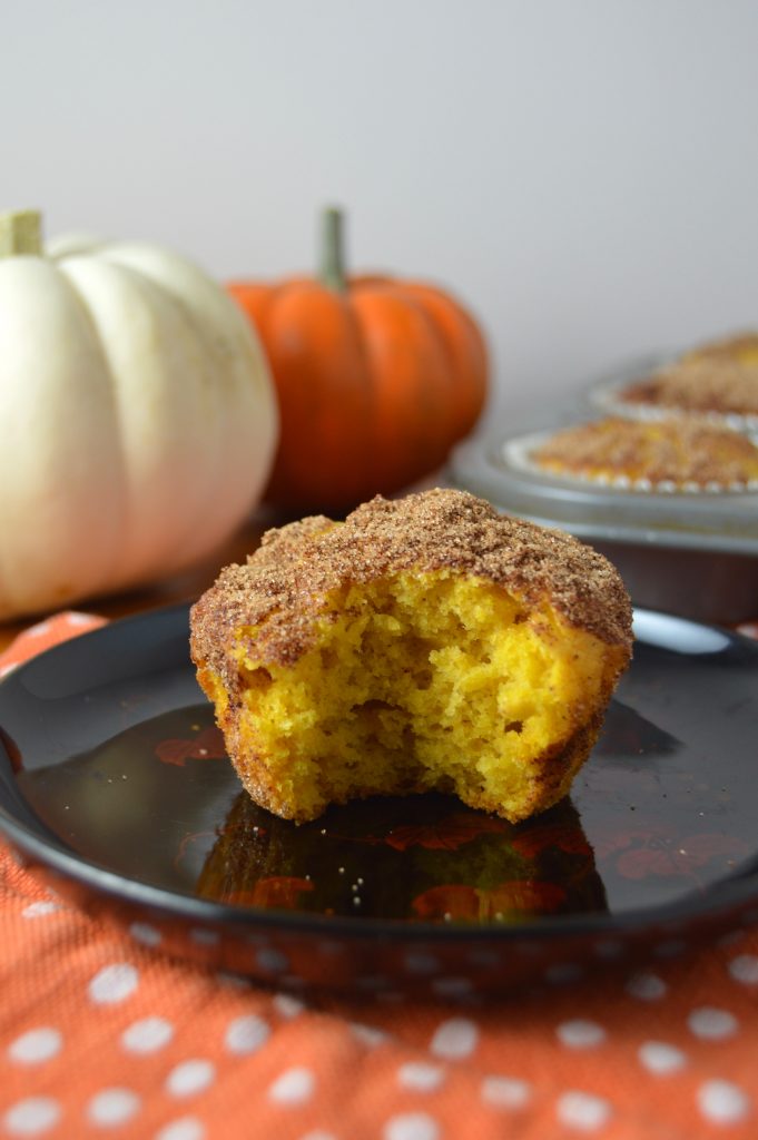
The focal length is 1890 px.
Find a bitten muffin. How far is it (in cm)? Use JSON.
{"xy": [413, 658], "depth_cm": 31.3}
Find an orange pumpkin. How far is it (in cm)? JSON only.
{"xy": [363, 379], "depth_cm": 51.1}
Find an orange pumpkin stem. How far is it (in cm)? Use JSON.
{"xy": [333, 251], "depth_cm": 53.5}
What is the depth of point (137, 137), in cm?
59.3
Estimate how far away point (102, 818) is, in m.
0.29
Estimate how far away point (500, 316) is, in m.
0.70
